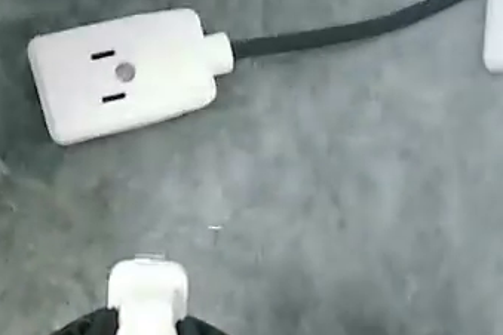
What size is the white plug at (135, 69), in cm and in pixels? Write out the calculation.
Real span ≈ 5.7 cm
Edge pixels: (39, 93), (231, 47)
Span in pixels = √((231 - 39)² + (93 - 47)²) = 197 px
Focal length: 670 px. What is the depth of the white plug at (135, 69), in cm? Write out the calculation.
Distance = focal length · real span / span in pixels = 670 · 5.7 / 197 = 19.4 cm
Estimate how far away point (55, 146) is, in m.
0.205
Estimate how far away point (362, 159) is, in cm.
21.9
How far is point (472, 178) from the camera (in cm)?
22.5
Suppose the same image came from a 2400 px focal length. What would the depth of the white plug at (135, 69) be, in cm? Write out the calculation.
Distance = focal length · real span / span in pixels = 2400 · 5.7 / 197 = 69.4 cm
